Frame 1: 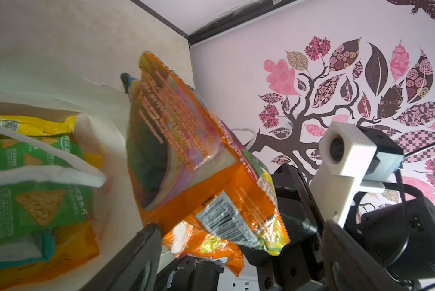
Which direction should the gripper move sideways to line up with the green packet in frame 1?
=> left
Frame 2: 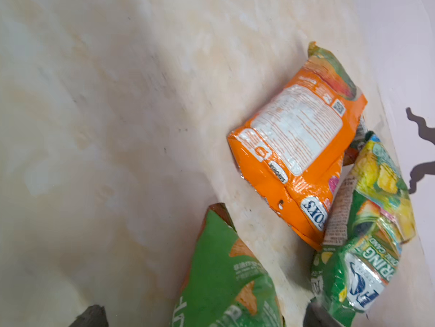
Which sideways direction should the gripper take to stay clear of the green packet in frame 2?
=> left
